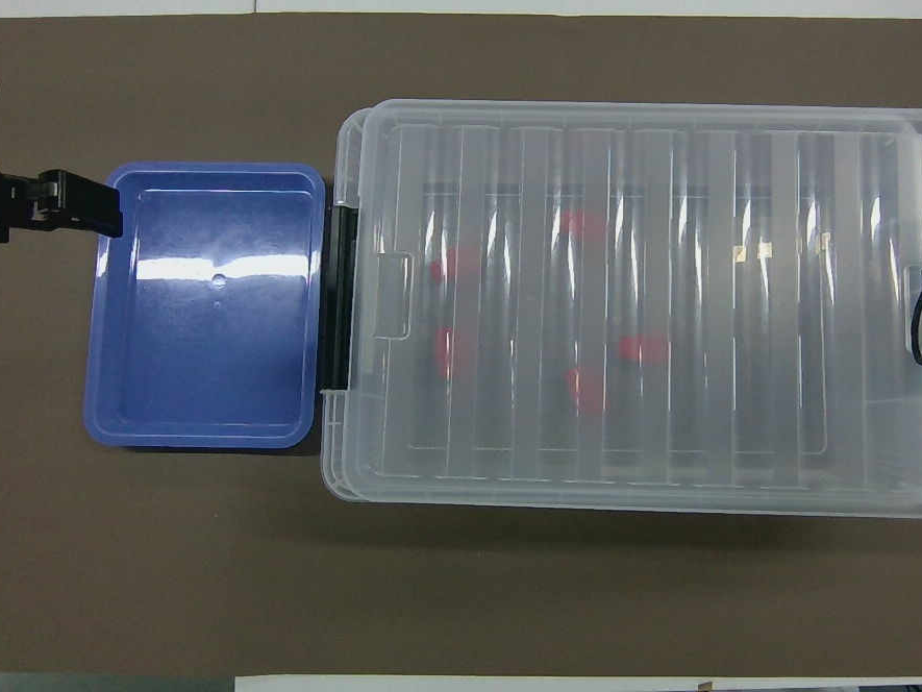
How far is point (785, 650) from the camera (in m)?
0.81
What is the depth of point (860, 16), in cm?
90.0
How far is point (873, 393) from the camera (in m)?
0.68
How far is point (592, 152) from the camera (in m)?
0.70
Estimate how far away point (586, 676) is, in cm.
81.0
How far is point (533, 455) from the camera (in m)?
0.67
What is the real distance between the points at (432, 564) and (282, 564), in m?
0.17
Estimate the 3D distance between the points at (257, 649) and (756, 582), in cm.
57.4
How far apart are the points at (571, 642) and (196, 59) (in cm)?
83.8
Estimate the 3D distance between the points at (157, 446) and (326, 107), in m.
0.45
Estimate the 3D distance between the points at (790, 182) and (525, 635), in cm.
57.2
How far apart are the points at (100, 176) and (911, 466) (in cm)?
96.3
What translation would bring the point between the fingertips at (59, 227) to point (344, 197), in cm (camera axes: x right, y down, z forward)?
18.7, -4.6, 13.2
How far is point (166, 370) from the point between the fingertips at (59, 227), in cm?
31.7
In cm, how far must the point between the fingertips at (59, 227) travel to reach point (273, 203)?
31.9
